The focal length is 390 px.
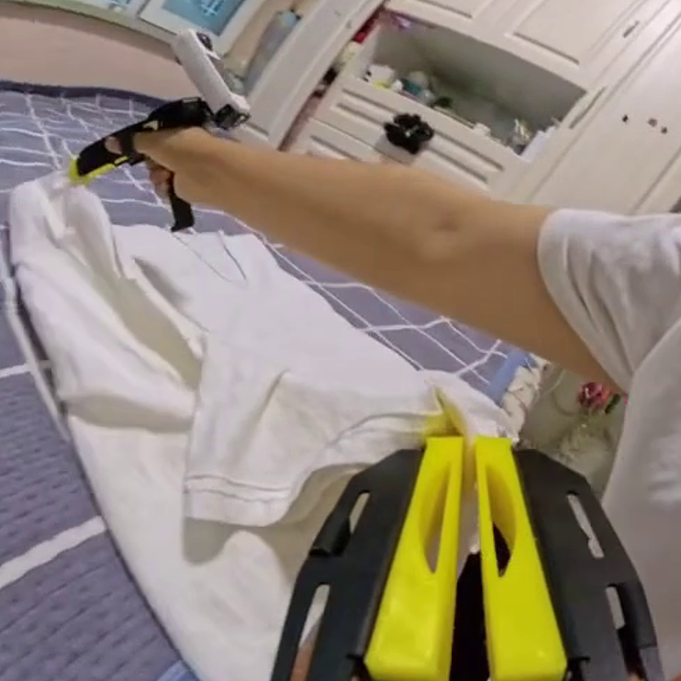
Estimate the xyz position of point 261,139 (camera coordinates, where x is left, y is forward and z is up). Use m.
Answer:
(0.535, 2.307, 1.209)

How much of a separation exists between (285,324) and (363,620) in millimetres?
689

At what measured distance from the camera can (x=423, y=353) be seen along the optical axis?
967 mm

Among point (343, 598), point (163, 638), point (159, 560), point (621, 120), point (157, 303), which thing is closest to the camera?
point (343, 598)

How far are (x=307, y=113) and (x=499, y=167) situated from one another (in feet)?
3.907

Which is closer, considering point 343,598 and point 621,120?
point 343,598

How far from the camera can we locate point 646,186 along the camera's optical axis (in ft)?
4.256

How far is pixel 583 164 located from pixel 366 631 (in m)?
1.919

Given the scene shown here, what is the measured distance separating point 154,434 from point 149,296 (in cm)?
29.8

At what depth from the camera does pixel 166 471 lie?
0.335 meters

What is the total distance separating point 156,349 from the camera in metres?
0.496

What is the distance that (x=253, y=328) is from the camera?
0.666 meters

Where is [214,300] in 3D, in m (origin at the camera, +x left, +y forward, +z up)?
(0.219, 0.690, 0.073)

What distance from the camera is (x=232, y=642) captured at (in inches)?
8.73

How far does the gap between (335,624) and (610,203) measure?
1861 millimetres

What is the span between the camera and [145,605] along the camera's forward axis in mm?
225

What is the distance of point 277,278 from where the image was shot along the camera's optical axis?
917 millimetres

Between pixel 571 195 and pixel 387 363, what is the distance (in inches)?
51.91

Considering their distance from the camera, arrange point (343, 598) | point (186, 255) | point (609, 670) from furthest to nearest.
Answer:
point (186, 255)
point (343, 598)
point (609, 670)

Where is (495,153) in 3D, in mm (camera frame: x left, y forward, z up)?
(-643, 1657, 903)

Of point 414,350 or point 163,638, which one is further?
point 414,350

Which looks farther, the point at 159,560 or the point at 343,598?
the point at 159,560

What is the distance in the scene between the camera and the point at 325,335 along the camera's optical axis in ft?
2.554
